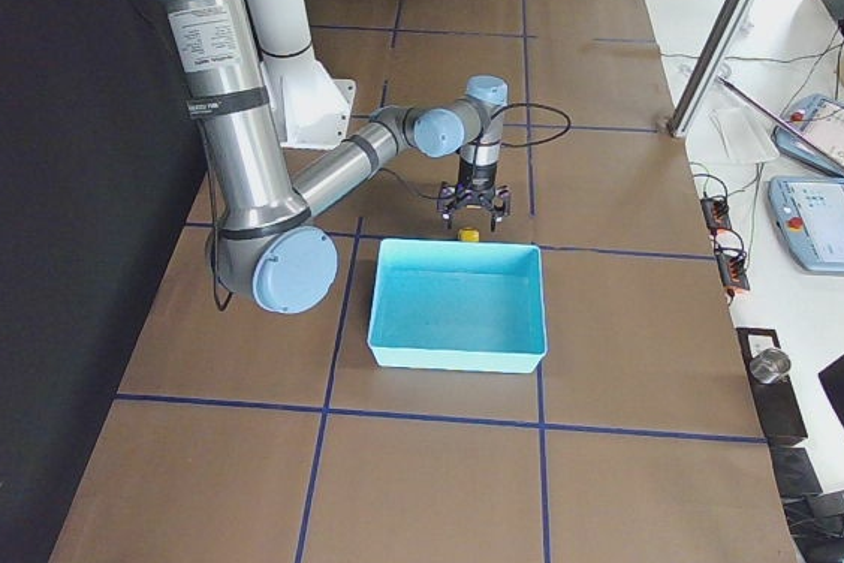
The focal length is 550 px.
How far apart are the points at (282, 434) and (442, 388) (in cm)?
30.3
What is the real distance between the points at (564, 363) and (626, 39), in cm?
111.5
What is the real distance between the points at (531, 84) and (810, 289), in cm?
86.8
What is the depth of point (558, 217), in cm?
128.7
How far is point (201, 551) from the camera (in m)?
0.892
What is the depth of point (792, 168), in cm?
151.3
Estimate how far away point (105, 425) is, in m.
1.011
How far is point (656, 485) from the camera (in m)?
0.949
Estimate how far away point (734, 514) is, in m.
0.923
